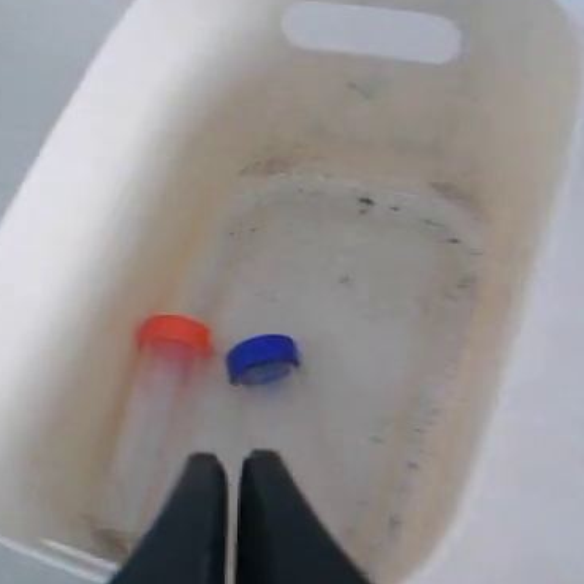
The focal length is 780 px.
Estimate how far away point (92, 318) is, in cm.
34.2
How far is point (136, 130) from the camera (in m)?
0.335
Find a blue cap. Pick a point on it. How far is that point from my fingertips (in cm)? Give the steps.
Where the fingertips would meet: pixel (236, 510), depth ≈ 12.0 cm
Blue cap: pixel (265, 358), depth ≈ 35.9 cm
Ahead = object depth − fingertip depth = 35.9 − 12.0 = 23.9 cm
Right of the fingertips ≈ 1.2 cm
Down from the fingertips ≈ -0.6 cm
Distance = √(ahead² + right² + down²) = √(23.9² + 1.2² + (-0.6)²) = 23.9 cm
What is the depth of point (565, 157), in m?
0.254
